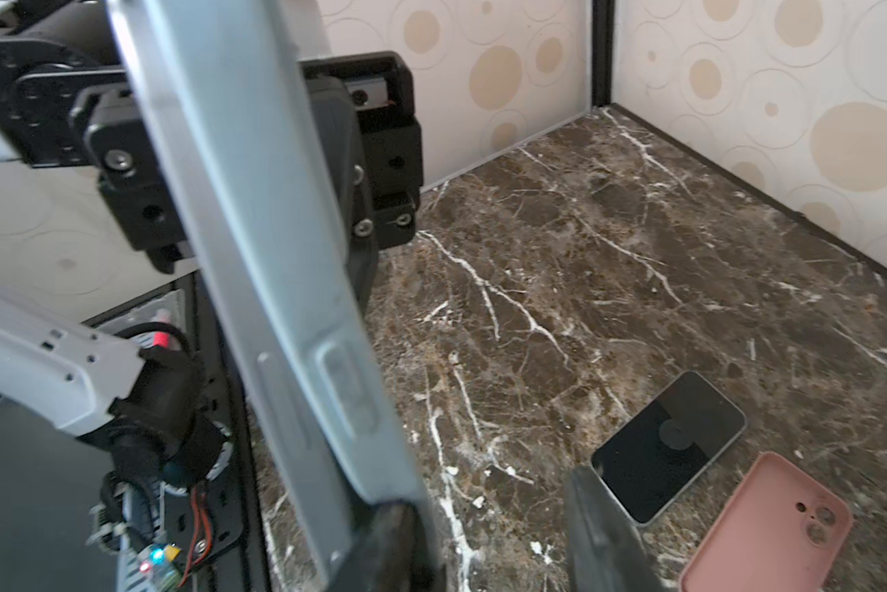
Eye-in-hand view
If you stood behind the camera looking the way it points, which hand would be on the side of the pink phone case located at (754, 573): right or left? right
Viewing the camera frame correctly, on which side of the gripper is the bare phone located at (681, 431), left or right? right
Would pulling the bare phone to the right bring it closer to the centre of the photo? no
